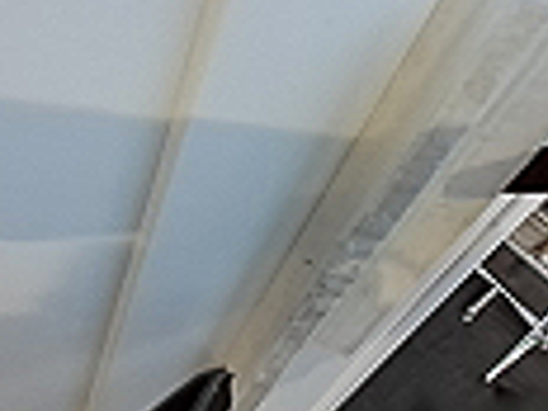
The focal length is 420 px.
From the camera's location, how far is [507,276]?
2.266 metres

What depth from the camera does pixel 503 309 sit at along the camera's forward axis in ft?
6.792

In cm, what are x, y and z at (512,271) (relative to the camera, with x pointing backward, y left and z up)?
(-228.5, -129.6, -36.0)

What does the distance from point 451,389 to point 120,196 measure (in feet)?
5.630

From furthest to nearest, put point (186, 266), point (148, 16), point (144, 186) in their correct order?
point (186, 266), point (144, 186), point (148, 16)

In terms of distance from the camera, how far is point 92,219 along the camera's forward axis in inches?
4.31

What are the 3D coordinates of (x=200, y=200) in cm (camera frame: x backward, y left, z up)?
(-12.5, 2.2, 0.1)

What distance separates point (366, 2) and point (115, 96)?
64 millimetres

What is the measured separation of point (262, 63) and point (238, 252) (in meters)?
0.077

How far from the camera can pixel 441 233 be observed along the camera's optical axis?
211mm

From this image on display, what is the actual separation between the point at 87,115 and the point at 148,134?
0.59 inches

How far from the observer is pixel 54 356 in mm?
143

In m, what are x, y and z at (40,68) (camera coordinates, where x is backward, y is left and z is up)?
(-0.077, 0.042, 0.025)

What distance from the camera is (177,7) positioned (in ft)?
0.271

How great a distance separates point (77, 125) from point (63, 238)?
1.37 inches

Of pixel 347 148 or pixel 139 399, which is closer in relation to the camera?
pixel 347 148

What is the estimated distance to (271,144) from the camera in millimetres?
124

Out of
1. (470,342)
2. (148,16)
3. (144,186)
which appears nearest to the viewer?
(148,16)

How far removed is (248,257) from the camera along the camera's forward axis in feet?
0.537

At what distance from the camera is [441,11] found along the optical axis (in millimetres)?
117

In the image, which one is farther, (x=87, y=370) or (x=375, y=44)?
(x=87, y=370)

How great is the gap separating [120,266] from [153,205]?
26mm

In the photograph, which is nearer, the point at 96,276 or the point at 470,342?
the point at 96,276
